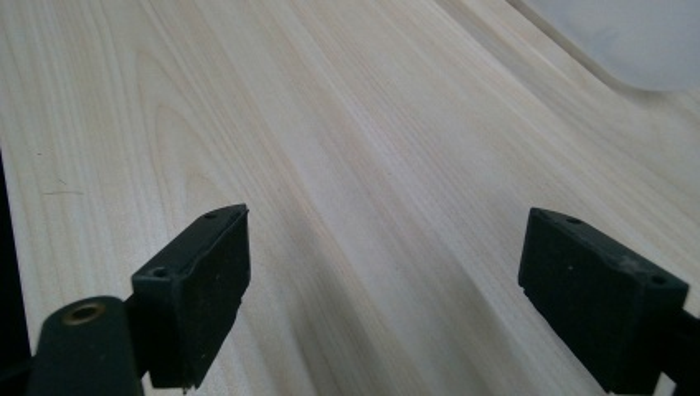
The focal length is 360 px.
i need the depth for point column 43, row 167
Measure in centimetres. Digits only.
15.5
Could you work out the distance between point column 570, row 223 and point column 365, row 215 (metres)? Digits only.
0.069
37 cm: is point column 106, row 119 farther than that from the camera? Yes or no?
No.
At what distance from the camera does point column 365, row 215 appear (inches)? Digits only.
5.3
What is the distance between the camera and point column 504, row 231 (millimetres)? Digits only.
129
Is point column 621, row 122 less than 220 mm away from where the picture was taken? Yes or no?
Yes.
